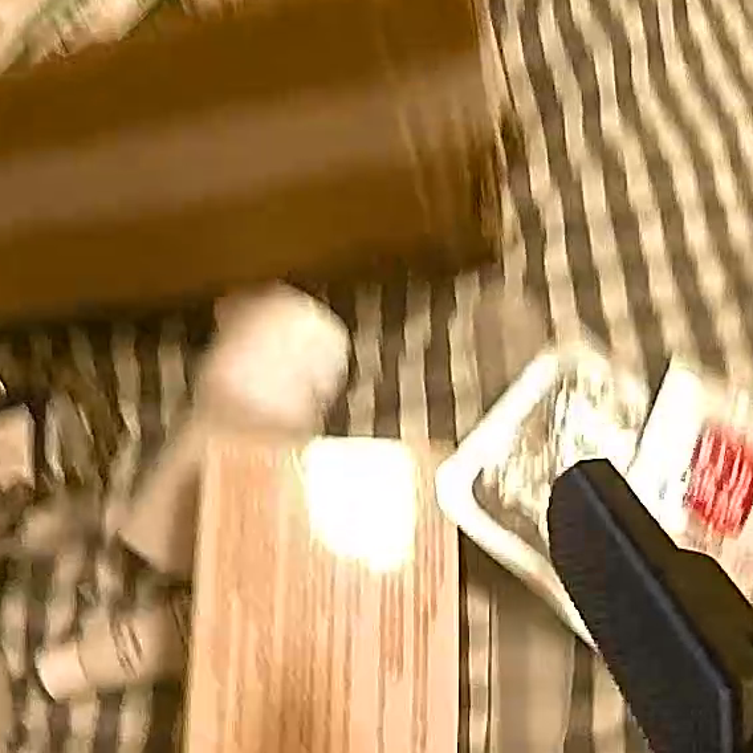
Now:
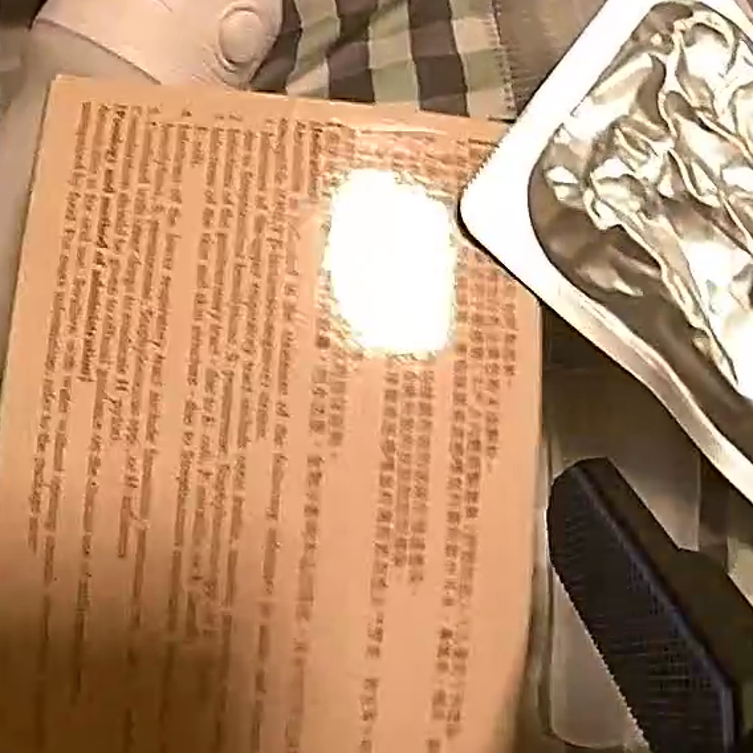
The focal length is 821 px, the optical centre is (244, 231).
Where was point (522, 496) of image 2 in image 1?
[451, 640]
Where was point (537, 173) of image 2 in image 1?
[473, 483]
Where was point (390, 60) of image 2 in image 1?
[408, 388]
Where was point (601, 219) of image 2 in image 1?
[506, 505]
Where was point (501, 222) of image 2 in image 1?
[453, 509]
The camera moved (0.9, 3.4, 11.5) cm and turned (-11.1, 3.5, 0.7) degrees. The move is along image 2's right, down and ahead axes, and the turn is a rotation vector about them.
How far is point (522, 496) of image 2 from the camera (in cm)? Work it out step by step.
In image 1: (451, 640)
Lens distortion: too large to triangulate
Depth by eye ~ 10.2 cm
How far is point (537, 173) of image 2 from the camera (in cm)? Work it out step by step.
In image 1: (473, 483)
Lens distortion: too large to triangulate
Depth by eye ~ 10.9 cm
